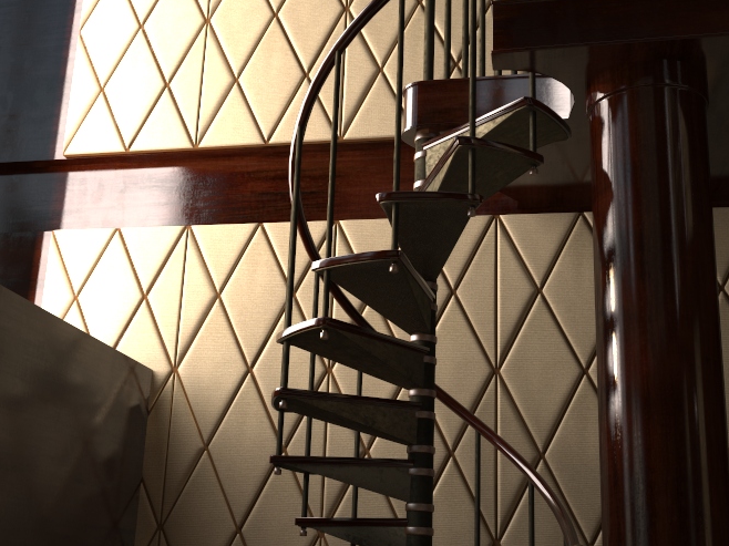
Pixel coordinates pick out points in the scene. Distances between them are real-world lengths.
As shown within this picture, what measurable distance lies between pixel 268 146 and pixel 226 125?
20 centimetres

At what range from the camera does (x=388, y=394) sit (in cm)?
353

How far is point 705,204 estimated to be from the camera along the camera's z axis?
264 cm

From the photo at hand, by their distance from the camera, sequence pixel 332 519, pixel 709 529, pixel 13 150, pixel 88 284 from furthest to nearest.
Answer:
pixel 13 150 > pixel 88 284 > pixel 332 519 > pixel 709 529

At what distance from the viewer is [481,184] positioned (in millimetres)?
2905

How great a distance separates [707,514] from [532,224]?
4.87 feet

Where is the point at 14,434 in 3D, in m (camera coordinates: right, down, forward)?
(-0.99, 0.46, 2.73)

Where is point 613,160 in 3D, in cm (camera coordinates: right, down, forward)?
(67, -30, 269)

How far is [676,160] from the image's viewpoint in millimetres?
2632

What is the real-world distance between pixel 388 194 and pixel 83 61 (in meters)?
2.13

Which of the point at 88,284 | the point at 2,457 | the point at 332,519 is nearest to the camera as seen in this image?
the point at 2,457

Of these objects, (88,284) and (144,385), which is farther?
(88,284)

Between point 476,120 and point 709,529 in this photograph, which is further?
point 476,120

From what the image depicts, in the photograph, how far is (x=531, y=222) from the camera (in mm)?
3634

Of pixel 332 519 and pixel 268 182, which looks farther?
pixel 268 182

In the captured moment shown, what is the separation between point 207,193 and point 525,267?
1.34 meters

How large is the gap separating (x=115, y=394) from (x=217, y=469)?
47cm

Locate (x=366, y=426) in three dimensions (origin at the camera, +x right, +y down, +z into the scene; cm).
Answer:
(0, 45, 286)

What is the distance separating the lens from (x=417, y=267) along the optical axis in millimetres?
2975

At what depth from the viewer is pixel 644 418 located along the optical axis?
244cm

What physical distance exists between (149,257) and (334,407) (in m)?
1.38

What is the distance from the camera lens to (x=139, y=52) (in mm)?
4184

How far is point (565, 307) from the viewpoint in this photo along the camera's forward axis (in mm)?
3514
